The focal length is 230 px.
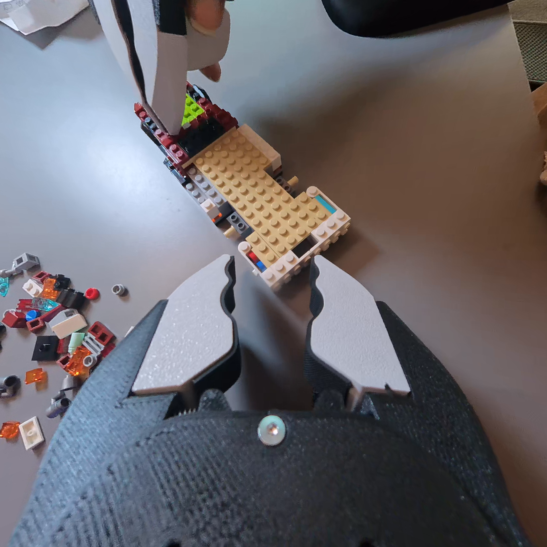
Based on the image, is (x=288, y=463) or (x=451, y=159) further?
(x=451, y=159)

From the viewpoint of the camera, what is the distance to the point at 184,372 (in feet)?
0.214

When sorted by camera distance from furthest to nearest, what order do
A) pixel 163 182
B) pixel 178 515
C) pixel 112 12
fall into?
pixel 163 182 > pixel 112 12 > pixel 178 515

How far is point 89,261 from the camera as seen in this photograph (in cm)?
17.3

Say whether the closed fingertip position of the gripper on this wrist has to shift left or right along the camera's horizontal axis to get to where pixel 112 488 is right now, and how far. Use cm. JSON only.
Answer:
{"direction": "left", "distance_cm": 2.9}

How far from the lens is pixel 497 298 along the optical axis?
13.5cm

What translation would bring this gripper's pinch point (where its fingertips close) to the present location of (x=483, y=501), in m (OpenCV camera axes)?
(0.040, 0.052, -0.101)

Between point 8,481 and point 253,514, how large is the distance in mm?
201

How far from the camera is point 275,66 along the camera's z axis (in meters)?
0.206

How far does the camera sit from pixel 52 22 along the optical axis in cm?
24.8

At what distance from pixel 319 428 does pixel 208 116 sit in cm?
19.4

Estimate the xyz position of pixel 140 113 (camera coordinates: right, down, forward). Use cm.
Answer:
(-9.7, -11.6, 16.7)

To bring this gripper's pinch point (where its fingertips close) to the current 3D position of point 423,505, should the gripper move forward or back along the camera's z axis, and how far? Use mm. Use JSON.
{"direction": "back", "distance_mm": 104}

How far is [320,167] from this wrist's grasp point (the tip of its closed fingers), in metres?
0.085

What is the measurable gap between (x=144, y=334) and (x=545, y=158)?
0.823ft

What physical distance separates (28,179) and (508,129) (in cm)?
38.5

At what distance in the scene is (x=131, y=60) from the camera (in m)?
0.130

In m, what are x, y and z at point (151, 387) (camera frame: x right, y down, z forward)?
(-0.033, 0.031, 0.062)

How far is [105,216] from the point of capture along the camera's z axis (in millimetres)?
182

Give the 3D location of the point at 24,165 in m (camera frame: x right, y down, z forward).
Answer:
(-0.225, -0.097, 0.207)

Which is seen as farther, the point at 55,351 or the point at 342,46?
the point at 342,46

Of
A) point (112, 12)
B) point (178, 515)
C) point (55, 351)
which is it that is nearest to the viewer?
point (178, 515)

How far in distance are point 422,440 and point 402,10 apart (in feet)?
0.976

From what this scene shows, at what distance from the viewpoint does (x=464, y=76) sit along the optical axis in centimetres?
18.0

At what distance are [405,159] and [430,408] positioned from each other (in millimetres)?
170

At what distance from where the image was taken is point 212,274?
10.8cm

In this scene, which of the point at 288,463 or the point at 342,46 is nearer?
the point at 288,463
